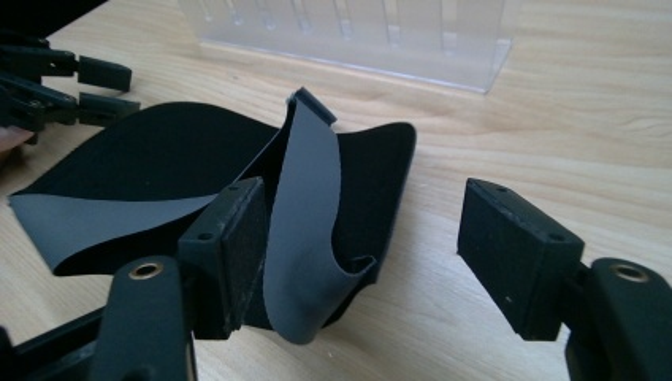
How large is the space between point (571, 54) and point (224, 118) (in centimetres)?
25.7

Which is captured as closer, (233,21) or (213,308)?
(213,308)

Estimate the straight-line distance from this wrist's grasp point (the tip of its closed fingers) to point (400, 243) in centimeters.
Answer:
7.8

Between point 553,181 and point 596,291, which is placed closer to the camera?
point 596,291

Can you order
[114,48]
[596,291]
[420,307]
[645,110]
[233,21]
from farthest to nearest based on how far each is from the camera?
1. [114,48]
2. [233,21]
3. [645,110]
4. [420,307]
5. [596,291]

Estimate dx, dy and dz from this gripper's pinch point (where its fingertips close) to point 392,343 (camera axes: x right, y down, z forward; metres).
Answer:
(0.017, 0.063, 0.042)

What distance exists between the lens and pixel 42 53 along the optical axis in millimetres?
275

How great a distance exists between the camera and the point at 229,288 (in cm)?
7.3

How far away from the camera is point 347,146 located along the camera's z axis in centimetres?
22.3

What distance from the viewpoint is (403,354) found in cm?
15.1

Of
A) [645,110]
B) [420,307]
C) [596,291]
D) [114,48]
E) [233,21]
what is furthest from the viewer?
[114,48]

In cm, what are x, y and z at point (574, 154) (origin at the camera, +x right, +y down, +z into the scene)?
(13.7, -2.0, 19.7)

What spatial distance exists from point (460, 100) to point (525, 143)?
54 mm

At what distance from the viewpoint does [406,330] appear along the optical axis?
15.7cm

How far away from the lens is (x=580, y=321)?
65 millimetres

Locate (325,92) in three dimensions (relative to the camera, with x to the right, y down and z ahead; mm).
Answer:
(-8, -76, 271)

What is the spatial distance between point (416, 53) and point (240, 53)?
0.575 feet

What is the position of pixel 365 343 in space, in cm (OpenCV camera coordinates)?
(1.4, 7.0, 15.7)

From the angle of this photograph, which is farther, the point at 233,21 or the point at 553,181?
the point at 233,21

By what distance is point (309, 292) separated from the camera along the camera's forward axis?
143 mm

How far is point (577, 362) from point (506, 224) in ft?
0.10

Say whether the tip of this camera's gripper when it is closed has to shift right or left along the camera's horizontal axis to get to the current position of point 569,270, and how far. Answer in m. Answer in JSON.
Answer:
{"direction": "right", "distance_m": 0.039}

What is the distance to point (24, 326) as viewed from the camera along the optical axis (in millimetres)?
193

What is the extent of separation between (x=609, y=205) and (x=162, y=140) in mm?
270

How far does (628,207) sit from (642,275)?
0.470 feet

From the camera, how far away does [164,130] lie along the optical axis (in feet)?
0.79

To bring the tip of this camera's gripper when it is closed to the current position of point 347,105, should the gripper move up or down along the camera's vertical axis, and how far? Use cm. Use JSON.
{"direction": "up", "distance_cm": 6.9}
